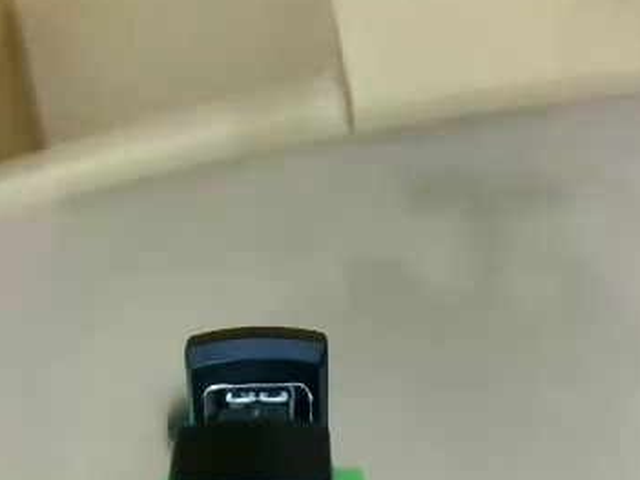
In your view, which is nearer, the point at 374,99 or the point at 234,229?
the point at 374,99

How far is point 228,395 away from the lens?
0.146m

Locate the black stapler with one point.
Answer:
(256, 402)

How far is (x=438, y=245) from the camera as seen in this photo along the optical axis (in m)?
0.355

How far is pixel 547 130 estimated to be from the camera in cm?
33.7

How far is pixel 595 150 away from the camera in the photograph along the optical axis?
337 millimetres

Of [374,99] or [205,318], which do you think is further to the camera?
[205,318]

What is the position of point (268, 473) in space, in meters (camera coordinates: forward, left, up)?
(0.115, 0.009, -0.042)

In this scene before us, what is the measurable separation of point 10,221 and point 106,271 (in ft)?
0.230

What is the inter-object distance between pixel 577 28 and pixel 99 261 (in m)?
0.283

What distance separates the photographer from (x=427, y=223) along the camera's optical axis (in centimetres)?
35.3

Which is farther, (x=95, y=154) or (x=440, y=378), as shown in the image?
(x=440, y=378)

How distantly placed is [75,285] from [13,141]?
0.315ft

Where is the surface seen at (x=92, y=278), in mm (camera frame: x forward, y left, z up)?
(375, 134, -21)

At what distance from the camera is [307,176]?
1.159 ft

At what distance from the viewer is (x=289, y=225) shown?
0.359 metres

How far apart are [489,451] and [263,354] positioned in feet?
0.901

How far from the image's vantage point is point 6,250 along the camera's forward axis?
1.236ft
